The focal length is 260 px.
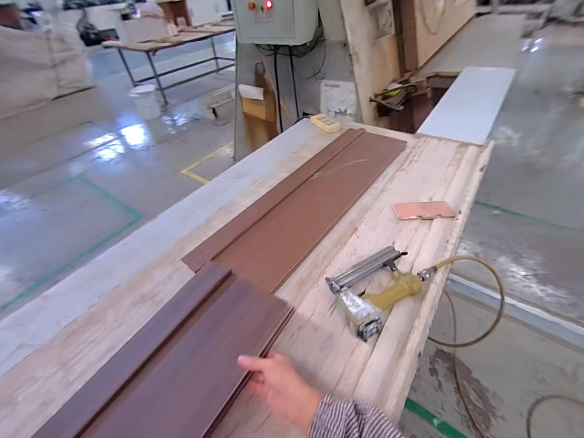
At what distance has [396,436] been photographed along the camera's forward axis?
320 millimetres

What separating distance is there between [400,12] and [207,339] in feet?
6.85

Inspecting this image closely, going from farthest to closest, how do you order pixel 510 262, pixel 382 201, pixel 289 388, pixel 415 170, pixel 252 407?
1. pixel 510 262
2. pixel 415 170
3. pixel 382 201
4. pixel 252 407
5. pixel 289 388

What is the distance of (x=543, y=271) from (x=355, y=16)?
1.82m

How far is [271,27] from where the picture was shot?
130.3cm

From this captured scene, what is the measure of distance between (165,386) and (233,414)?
0.14m

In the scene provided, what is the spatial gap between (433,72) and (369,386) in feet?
6.60

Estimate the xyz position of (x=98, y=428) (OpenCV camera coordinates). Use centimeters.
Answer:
(-30.9, 33.4, 42.0)

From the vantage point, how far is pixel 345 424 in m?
0.33

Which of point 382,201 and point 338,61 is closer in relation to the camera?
point 382,201

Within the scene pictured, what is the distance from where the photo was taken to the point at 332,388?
52.1cm

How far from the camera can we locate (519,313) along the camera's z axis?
1414 millimetres

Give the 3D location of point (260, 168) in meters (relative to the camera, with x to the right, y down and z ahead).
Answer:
(-0.139, -0.224, 1.166)

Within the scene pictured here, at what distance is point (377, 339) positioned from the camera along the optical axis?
57.9cm

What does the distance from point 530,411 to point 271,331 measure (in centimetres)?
141.0

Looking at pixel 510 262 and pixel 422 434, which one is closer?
pixel 422 434

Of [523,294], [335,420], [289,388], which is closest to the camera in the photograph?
[335,420]

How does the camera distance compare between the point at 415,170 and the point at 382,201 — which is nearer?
the point at 382,201

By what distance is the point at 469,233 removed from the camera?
181.9cm

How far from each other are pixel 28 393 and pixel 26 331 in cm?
16.6

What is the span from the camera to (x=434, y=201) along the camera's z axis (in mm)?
875

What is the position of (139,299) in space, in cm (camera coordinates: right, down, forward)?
(-40.3, 21.3, 69.2)

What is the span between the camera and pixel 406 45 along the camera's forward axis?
1781 millimetres
